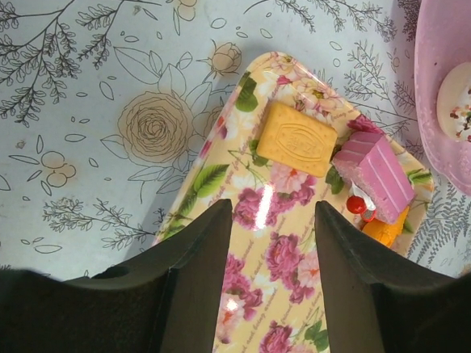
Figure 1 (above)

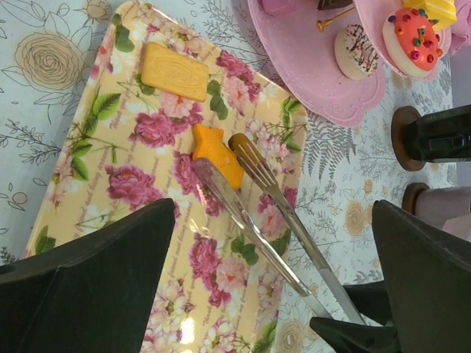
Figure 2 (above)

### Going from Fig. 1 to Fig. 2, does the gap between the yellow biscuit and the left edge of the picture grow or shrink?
Shrink

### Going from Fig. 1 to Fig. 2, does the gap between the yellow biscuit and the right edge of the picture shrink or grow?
Grow

